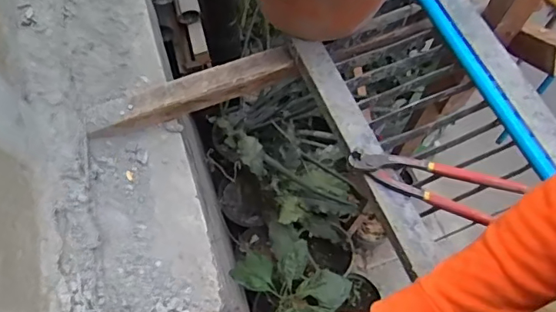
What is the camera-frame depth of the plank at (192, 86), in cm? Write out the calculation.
Edge pixels: (89, 128), (293, 60)
Physical size across the line of sight ≈ 33.4 cm
Apparent size = √((293 − 89)² + (128 − 60)²) = 215 px
Focal length ≈ 500 px
Distance from the camera = focal length × physical size ÷ apparent size = 500 × 33.4 ÷ 215 = 77.7 cm
